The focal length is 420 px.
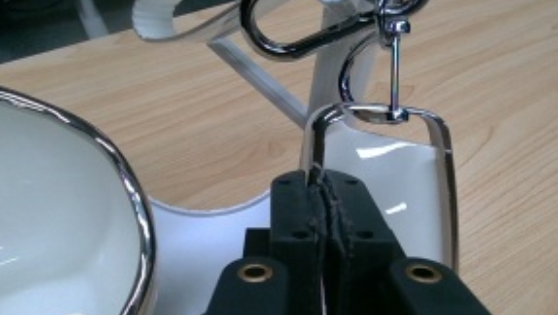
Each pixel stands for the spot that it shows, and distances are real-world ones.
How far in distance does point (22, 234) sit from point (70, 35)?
4.875 ft

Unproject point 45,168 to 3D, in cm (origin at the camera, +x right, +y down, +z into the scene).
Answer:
(-9.4, 0.4, 16.9)

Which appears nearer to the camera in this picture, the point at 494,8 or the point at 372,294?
the point at 372,294

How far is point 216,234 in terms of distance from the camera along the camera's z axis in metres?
0.217

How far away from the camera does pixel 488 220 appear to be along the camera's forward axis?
0.246 meters

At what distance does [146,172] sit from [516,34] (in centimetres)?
33.9

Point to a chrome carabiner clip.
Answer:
(317, 8)

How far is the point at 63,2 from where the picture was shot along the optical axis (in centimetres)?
158.7

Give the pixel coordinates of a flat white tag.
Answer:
(389, 183)

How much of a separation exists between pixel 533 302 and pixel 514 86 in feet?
0.599

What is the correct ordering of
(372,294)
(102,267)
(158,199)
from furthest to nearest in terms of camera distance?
(158,199), (102,267), (372,294)

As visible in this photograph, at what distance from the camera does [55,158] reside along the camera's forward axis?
0.166 m

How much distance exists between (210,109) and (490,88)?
8.41 inches

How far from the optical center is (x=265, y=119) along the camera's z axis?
0.962 ft

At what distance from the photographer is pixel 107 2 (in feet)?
5.186

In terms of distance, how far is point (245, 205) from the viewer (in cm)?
22.9

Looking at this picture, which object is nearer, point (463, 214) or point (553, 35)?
point (463, 214)

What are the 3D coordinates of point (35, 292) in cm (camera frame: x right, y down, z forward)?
(-10.8, 6.0, 18.1)

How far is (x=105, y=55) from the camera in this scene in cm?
33.2
